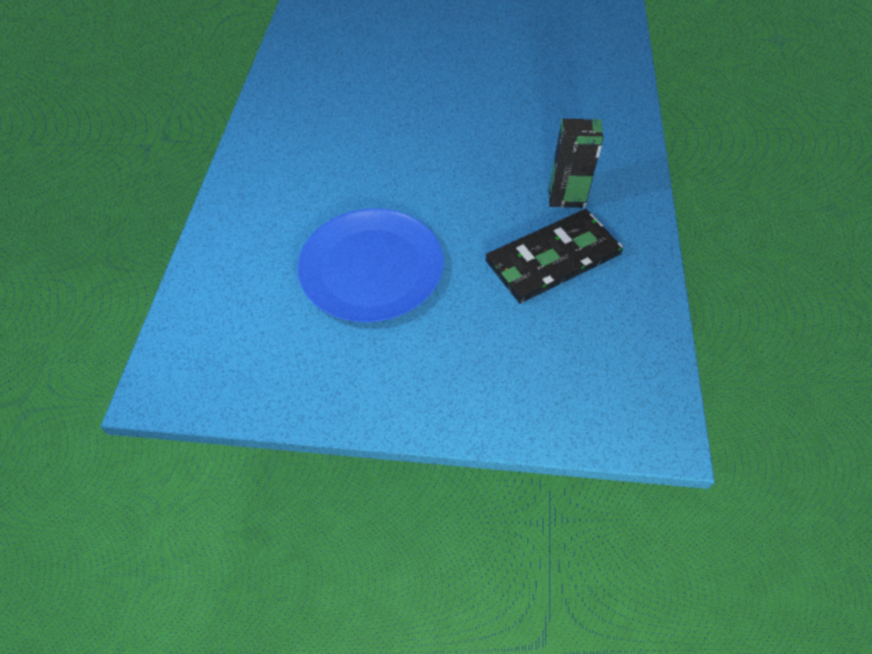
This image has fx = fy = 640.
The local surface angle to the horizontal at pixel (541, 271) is 0 degrees.
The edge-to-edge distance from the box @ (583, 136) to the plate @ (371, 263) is 225 mm.
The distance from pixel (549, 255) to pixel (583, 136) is 198 mm.
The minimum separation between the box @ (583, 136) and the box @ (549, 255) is 19 mm.
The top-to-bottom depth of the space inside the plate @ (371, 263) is 14 mm.
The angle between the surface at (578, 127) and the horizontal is 0 degrees.
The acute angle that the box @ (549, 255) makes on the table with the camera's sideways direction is 30 degrees.
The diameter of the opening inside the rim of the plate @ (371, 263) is 242 mm.
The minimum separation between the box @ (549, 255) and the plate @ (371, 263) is 73 mm.
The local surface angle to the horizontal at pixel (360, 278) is 0 degrees.
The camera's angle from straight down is 34 degrees.
